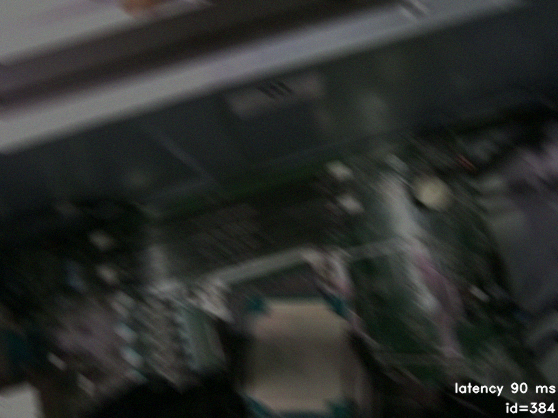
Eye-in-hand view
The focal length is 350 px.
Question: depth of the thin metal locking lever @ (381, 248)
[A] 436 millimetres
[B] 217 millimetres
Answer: B

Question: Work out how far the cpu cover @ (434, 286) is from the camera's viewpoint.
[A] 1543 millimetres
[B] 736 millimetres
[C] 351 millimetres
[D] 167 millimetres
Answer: D

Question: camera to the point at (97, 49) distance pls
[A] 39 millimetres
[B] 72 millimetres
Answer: B

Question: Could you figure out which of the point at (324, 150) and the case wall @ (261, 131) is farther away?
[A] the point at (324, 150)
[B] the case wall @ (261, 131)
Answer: A

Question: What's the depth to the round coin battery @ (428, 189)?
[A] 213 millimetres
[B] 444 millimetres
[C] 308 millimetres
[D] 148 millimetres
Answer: A

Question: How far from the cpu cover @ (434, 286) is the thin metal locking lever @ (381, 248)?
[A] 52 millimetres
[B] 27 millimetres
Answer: A

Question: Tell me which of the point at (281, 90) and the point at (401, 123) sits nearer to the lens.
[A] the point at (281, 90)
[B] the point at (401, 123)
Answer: A

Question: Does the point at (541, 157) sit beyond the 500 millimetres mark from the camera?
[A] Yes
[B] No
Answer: B

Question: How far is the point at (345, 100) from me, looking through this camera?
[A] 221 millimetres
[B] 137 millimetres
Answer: B

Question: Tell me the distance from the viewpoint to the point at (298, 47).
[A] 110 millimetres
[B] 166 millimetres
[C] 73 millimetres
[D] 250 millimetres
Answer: C

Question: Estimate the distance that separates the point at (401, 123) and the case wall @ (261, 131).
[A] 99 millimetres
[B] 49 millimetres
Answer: A

